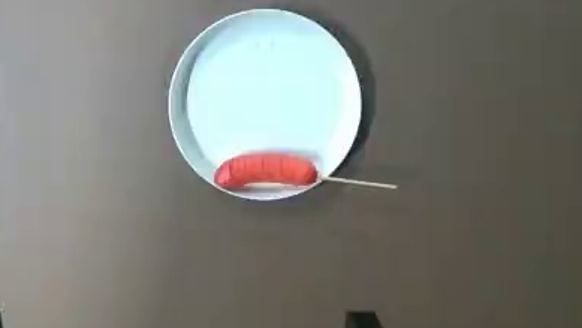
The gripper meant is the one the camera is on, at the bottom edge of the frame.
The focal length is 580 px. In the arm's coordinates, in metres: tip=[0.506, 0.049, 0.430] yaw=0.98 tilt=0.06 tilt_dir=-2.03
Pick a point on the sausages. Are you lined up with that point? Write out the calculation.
Sausages: at (268, 169)
Going straight down, the gripper lands at: (229, 116)
Error right in the picture ≈ 0.039 m
Error up in the picture ≈ -0.049 m
Picture right, in the arm's axes = (cos(yaw), sin(yaw)) = (cos(0.98), sin(0.98)) = (0.557, 0.830)
Picture up, in the arm's axes = (-sin(yaw), cos(yaw)) = (-0.830, 0.557)
Move = error right × picture right + error up × picture up = 0.039 × (0.557, 0.830) + (-0.049) × (-0.830, 0.557) = (0.062, 0.005) m
Target = tip + move = (0.506, 0.049) + (0.062, 0.005) = (0.568, 0.054) m
Distance to move = √(0.062² + 0.005²) = 0.062 m
Lined up (within 0.02 m)? 0.062 ≥ 0.02, so no
